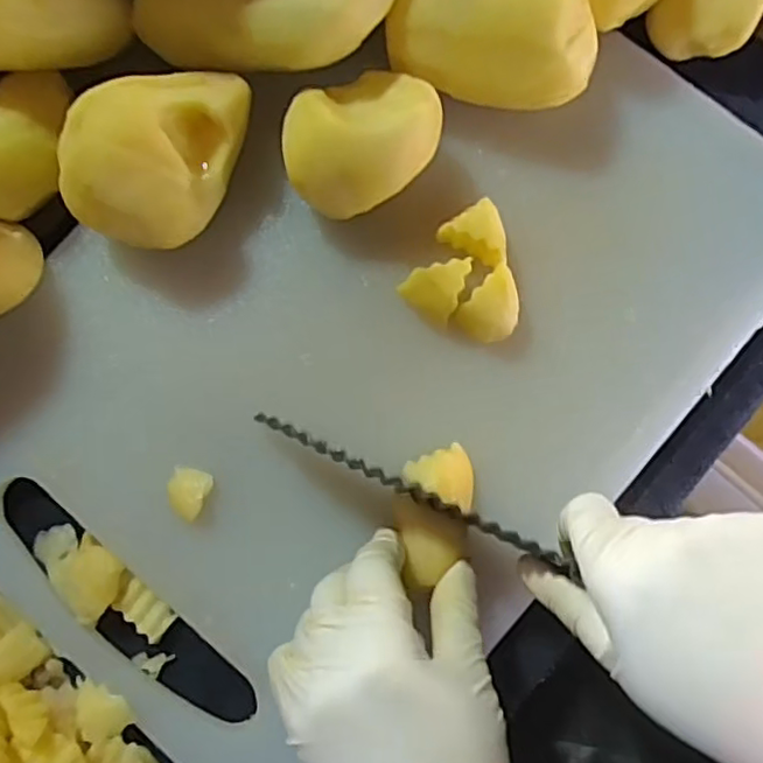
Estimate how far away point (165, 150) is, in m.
0.287
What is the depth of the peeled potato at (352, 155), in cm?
31.8
